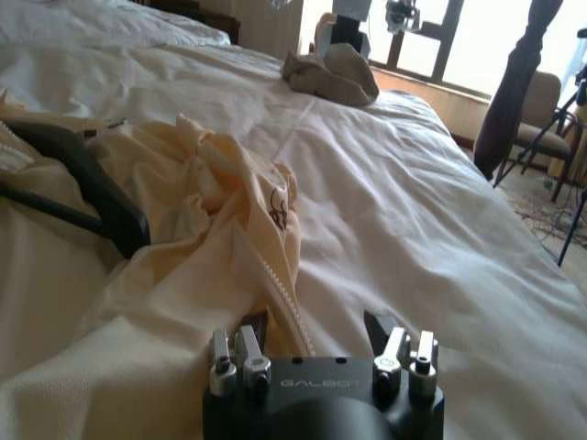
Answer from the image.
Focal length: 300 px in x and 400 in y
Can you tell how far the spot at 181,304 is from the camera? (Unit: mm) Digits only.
179
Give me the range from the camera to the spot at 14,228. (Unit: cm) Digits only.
24.7
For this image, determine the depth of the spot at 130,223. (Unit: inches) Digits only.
9.5
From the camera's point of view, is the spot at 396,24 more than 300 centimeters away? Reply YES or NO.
NO
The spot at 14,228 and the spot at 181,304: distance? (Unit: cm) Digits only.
18.3
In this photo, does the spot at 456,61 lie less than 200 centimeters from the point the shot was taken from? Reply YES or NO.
NO
